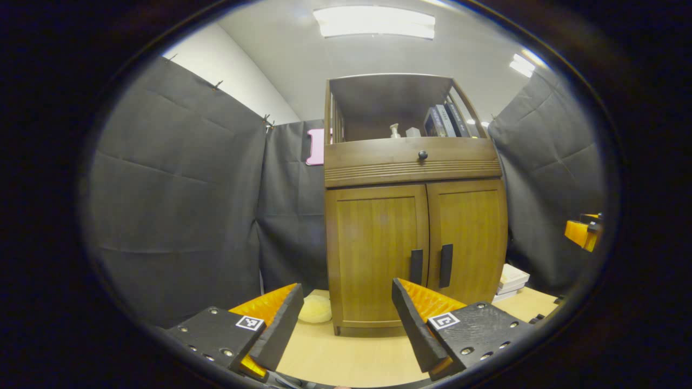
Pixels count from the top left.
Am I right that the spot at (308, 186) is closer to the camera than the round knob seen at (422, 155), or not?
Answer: Nope.
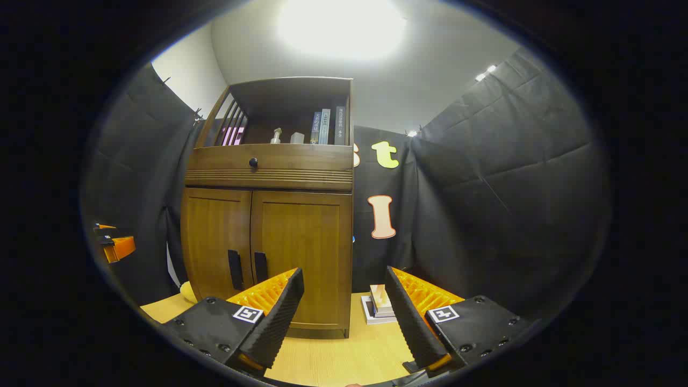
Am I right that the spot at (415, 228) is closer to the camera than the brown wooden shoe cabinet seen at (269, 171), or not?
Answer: Nope.
